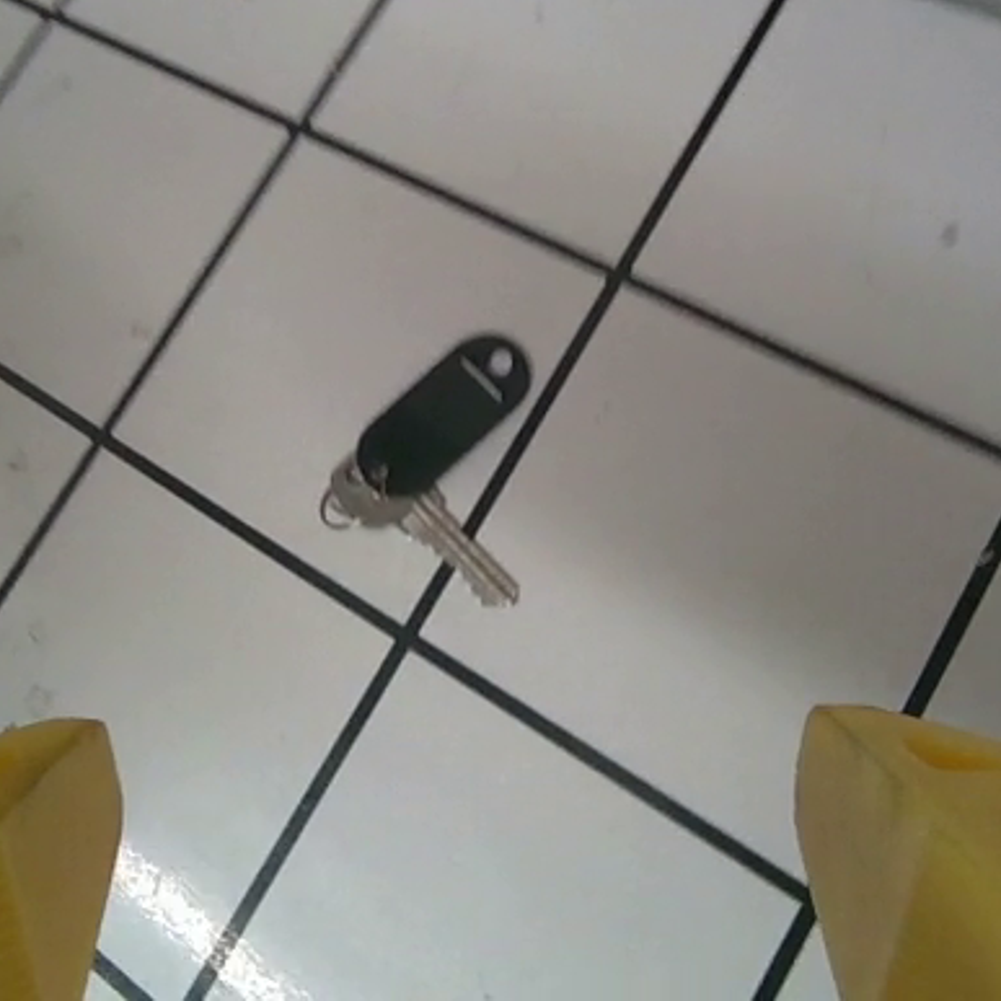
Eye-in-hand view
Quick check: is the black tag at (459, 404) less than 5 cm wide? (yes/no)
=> Yes.
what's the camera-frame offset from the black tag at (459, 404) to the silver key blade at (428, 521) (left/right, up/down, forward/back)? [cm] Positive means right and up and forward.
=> [-0.7, -2.7, -0.5]
